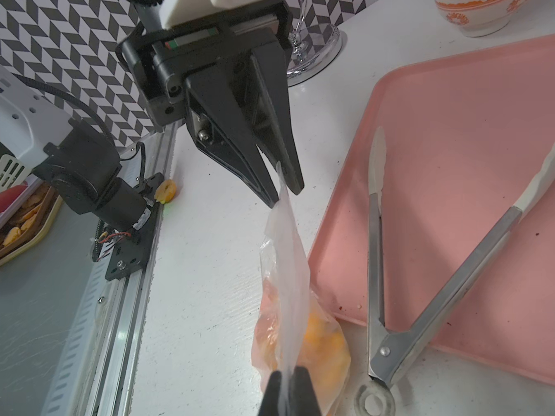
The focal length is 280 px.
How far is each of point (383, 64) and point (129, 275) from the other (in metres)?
0.459

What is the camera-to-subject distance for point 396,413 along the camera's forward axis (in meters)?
0.165

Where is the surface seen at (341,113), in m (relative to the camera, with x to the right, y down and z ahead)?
(0.088, -0.119, 0.392)

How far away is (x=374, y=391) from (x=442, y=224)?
132 millimetres

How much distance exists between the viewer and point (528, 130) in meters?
0.249

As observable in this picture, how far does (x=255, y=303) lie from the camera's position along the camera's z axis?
0.261 m

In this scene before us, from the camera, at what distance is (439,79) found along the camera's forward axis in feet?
1.126

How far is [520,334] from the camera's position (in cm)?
16.3

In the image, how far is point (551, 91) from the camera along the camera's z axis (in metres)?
0.265

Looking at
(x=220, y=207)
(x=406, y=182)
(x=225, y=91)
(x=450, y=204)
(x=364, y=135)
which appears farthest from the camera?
(x=220, y=207)

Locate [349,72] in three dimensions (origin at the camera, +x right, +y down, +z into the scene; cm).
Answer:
(11.2, -19.4, 44.8)

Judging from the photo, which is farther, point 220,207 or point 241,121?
point 220,207

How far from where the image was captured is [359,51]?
0.476 metres

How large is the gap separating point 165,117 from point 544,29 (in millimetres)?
411

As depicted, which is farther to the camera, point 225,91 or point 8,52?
point 8,52

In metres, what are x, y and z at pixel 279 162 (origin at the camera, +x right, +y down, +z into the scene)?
(0.002, -0.027, 0.187)

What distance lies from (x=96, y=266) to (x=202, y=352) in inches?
10.77

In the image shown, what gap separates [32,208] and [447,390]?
0.831 metres

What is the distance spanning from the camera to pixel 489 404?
0.152 meters

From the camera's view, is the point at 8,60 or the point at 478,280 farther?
the point at 8,60

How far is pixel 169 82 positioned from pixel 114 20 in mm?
524

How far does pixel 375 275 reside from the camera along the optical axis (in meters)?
0.215

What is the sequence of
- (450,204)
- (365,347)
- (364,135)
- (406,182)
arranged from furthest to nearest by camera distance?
(364,135) → (406,182) → (450,204) → (365,347)
